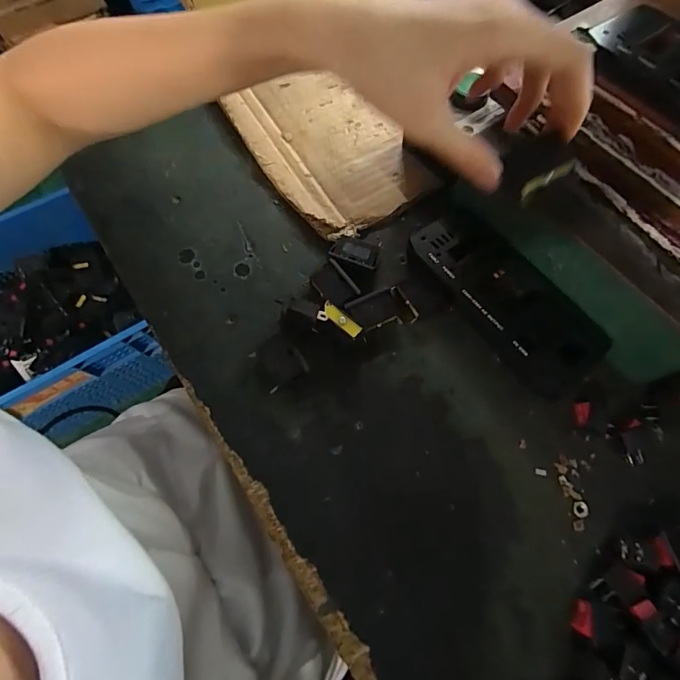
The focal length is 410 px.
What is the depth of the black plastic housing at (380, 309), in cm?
29.1
